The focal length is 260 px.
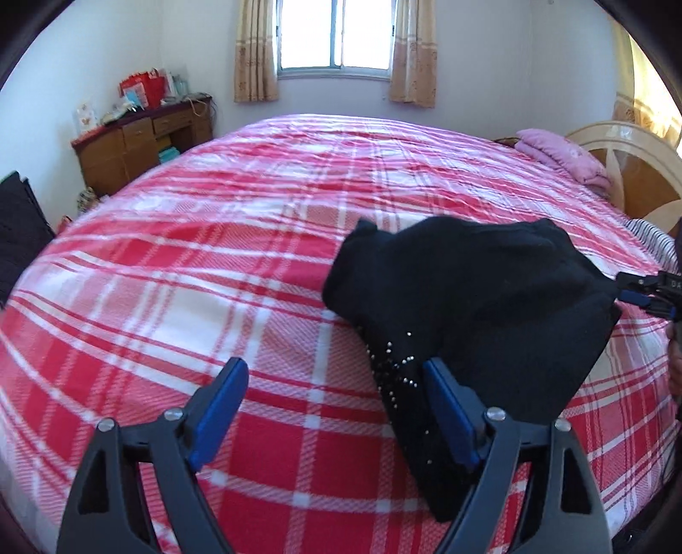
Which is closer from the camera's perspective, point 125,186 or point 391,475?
point 391,475

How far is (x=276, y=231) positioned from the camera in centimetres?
22.8

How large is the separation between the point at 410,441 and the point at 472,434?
4.5 cm

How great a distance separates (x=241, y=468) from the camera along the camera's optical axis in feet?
0.31

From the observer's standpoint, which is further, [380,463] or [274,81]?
[274,81]

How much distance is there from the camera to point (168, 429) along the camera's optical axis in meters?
0.06

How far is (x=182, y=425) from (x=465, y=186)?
0.48m

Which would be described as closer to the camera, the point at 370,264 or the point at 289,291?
the point at 370,264

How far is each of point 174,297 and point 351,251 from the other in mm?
120

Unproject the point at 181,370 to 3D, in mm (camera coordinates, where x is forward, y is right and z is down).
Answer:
(121, -83, 43)

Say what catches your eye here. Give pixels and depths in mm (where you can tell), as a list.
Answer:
- black pants [469,299]: 133 mm
- cream headboard [631,170]
- wooden dresser [141,149]: 1128 mm
- pink pillow [563,157]

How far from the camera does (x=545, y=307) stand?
13.3 cm

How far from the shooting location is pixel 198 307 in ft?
0.49

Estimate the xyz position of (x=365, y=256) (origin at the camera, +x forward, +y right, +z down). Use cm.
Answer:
(14.7, 1.8, -1.9)

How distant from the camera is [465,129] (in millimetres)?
1723

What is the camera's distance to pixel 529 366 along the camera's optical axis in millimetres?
108

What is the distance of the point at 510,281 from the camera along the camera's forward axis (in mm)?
141

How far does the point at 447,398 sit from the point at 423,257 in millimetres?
86
